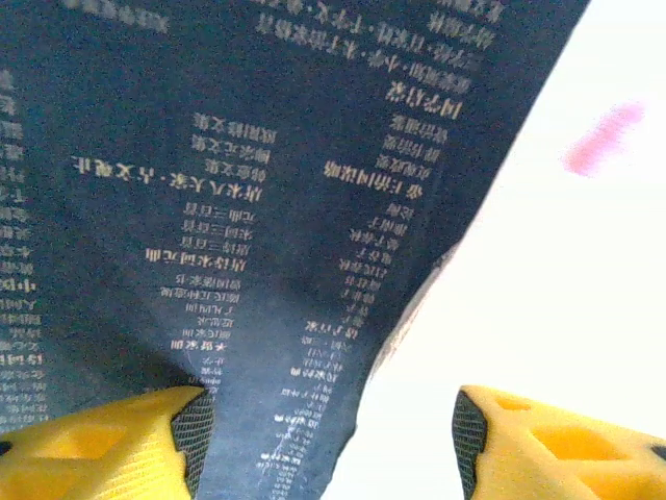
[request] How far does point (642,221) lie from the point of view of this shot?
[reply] approximately 101 mm
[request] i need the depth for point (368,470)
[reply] approximately 138 mm
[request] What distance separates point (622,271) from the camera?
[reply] approximately 110 mm
